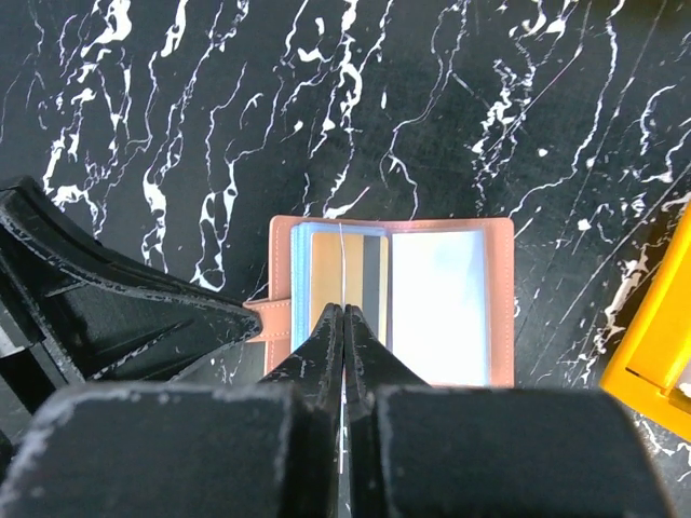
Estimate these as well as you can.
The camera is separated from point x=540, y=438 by 32 mm.
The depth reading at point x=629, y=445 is 32 mm.
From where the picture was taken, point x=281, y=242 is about 223 mm away.
